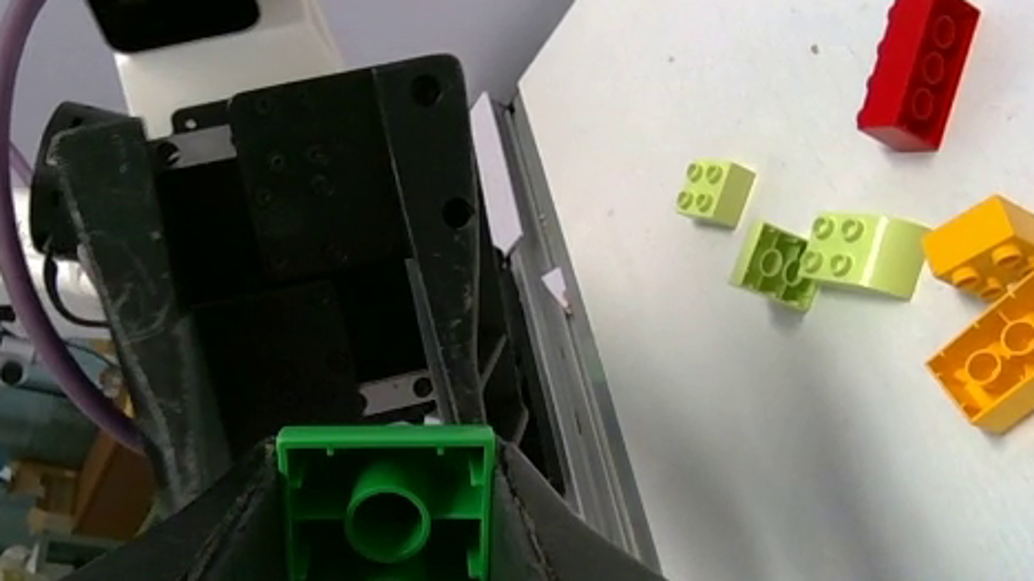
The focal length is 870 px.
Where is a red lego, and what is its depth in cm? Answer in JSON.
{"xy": [924, 47], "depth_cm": 36.5}
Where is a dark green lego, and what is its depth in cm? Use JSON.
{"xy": [383, 502], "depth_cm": 13.8}
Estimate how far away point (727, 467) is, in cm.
44.1
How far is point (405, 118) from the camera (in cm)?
21.4
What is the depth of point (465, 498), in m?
0.132
